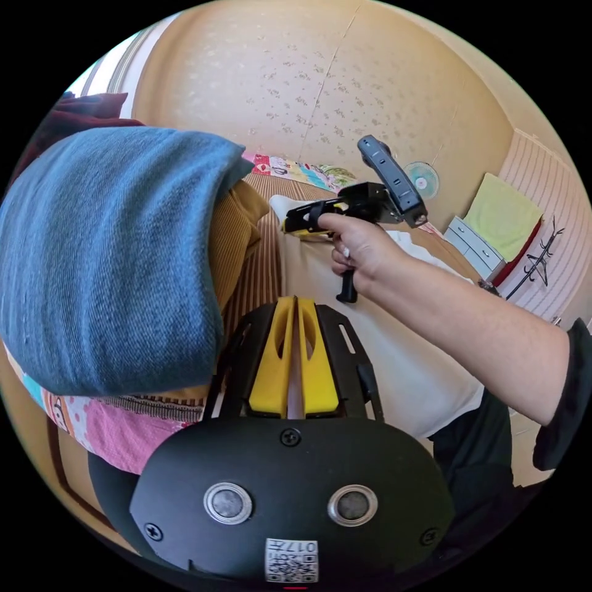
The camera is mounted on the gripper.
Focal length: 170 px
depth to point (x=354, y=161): 57.9 in
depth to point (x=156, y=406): 5.3 in
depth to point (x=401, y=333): 11.7 in
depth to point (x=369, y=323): 11.3 in
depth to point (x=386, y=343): 10.8 in
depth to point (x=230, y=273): 4.2 in
